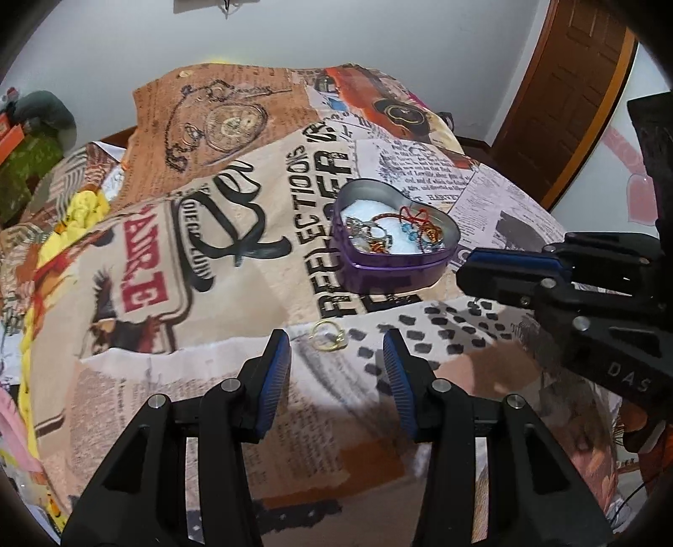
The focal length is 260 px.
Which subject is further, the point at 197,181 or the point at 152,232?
the point at 197,181

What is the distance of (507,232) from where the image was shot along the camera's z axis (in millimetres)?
238

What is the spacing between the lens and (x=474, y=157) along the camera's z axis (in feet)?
5.606

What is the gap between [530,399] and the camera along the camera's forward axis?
11.1cm

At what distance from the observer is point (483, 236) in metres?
0.226

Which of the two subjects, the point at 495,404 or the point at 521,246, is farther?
the point at 521,246

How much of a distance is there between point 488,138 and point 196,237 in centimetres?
241.0

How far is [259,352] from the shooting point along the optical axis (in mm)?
136

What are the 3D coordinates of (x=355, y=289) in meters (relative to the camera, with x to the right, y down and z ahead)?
(0.012, 0.012, 0.168)

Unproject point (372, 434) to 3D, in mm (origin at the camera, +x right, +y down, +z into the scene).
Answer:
(17, 78, 106)

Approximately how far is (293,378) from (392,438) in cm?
5.9

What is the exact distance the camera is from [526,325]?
0.161 meters

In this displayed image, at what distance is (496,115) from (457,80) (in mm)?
606

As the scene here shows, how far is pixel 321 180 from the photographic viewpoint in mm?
245

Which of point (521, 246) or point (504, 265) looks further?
point (521, 246)

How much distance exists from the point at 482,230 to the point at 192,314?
0.271 meters

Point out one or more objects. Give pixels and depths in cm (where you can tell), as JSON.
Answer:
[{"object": "wooden door", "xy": [564, 97]}, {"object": "purple heart-shaped tin", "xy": [396, 263], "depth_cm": 15.5}, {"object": "newspaper-print spread", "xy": [236, 236], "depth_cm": 20.6}, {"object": "gold ring", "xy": [329, 335]}]

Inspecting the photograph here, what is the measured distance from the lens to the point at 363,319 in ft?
0.506
